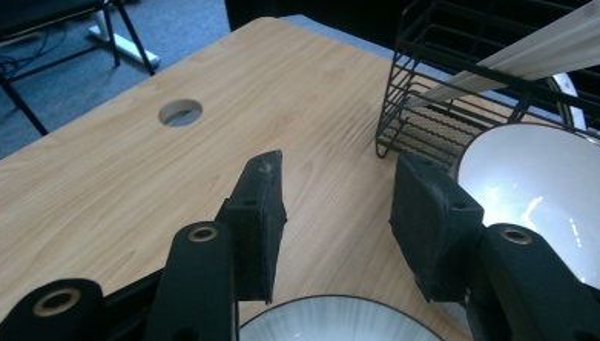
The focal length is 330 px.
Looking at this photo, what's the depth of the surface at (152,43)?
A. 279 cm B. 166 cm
B
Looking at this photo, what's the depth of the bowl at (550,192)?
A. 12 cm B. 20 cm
B
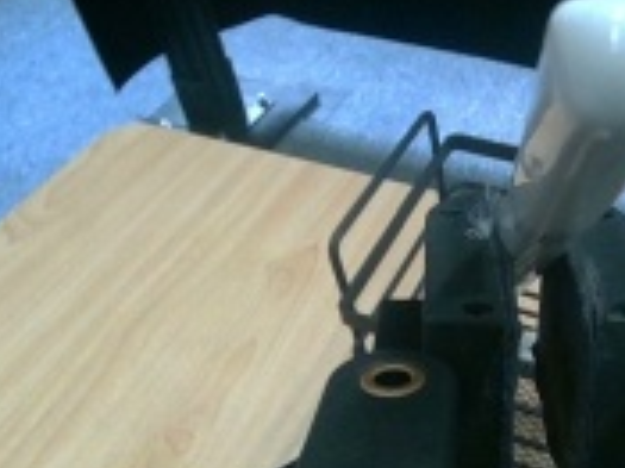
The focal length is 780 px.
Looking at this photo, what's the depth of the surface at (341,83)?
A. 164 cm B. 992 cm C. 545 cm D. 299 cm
A
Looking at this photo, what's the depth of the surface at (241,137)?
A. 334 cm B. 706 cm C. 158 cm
C
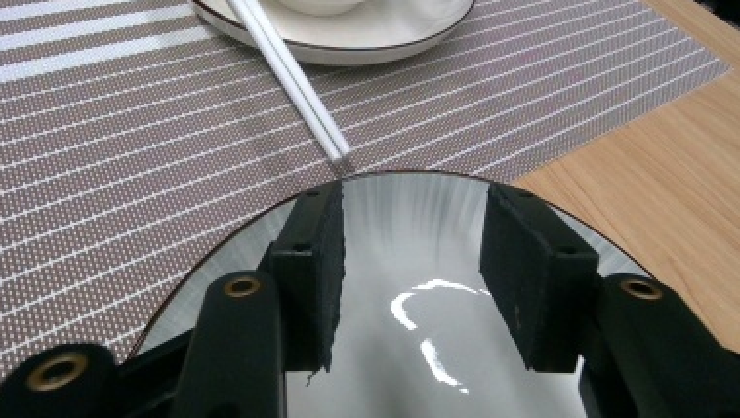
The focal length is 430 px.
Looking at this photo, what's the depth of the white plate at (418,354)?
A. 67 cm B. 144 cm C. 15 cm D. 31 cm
C
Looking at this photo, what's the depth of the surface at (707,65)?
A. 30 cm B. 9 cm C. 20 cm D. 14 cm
A
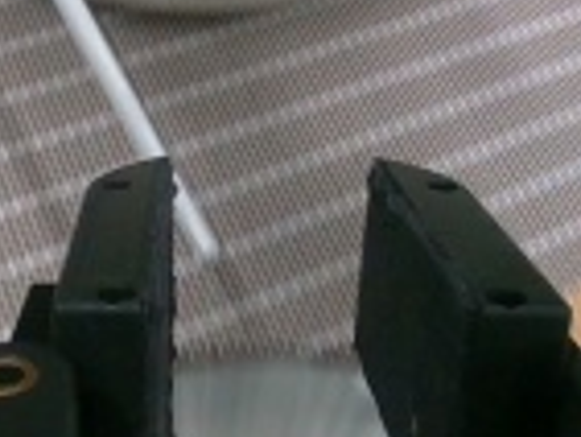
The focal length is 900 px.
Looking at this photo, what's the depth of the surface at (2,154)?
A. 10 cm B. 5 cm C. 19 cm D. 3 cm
C
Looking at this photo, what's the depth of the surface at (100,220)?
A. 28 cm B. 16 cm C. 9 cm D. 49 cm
C
